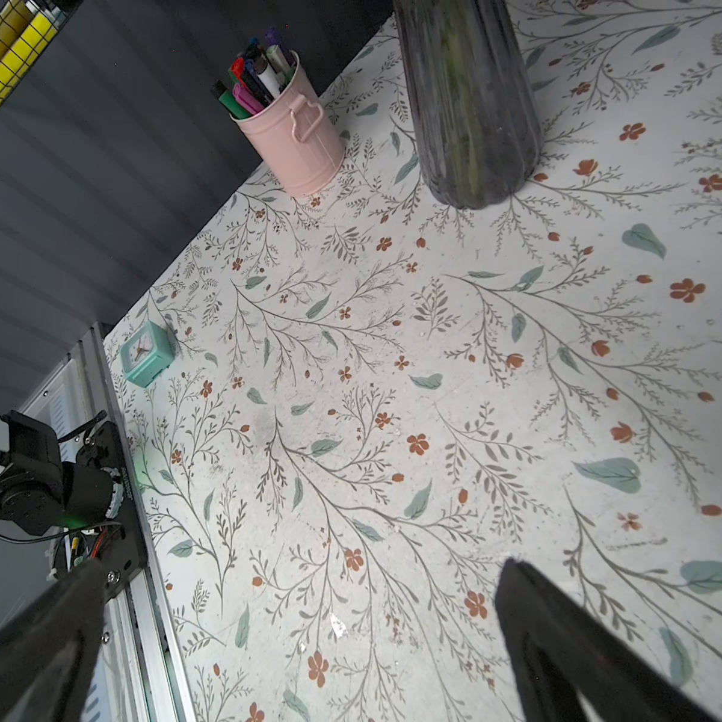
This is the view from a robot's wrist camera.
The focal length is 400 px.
<question>Tell me whether the jaws would still fall short of the vase at pixel [471, 96] once pushed 200 millimeters along their axis.</question>
<answer>Yep</answer>
<question>In the wrist image, what vertical offset does the vase at pixel [471, 96] have from the end effector's pointing axis? I need it in mm. Roughly is fine. Count up as positive.</question>
<answer>113</answer>
<question>Where's the vase at pixel [471, 96] relative to the claw, left or right?</question>
<answer>right</answer>
